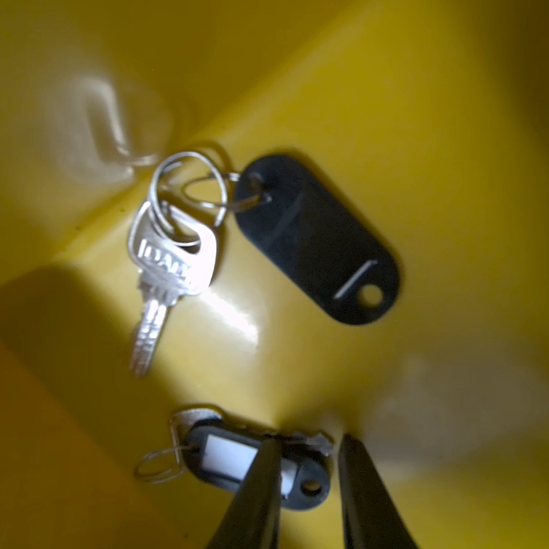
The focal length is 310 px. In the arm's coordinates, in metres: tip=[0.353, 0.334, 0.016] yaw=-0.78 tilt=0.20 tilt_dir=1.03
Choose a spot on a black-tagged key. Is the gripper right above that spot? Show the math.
Black-tagged key: at (299, 227)
Going straight down, the gripper lands at: (311, 452)
Error right in the picture ≈ -0.003 m
Error up in the picture ≈ 0.064 m
Picture right, in the arm's axes = (cos(yaw), sin(yaw)) = (cos(-0.78), sin(-0.78)) = (0.711, -0.703)
Picture up, in the arm's axes = (-sin(yaw), cos(yaw)) = (0.703, 0.711)
Move = error right * picture right + error up * picture up = -0.003 * (0.711, -0.703) + 0.064 * (0.703, 0.711) = (0.043, 0.048) m
Target = tip + move = (0.353, 0.334) + (0.043, 0.048) = (0.396, 0.382) m
Distance to move = sqrt(0.043^2 + 0.048^2) = 0.064 m
Lined up (within 0.02 m)? 0.064 >= 0.02, so no
